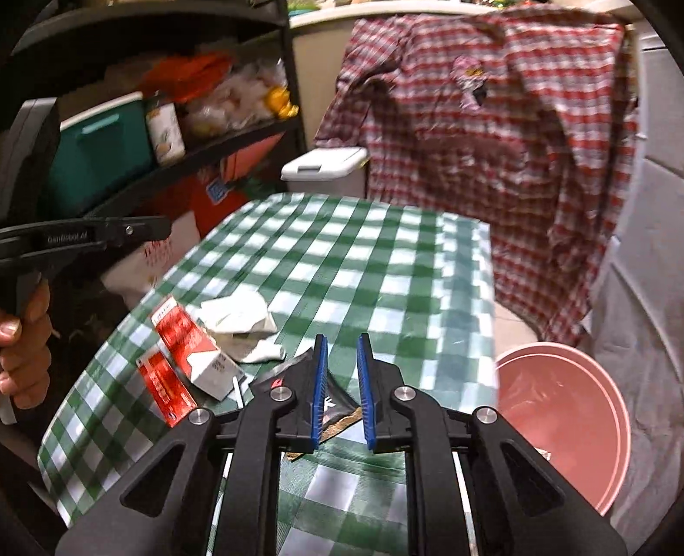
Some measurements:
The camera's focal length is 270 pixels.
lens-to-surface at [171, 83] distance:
35.8 cm
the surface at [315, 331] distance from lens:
27.2 cm
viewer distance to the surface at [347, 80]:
59.8 cm
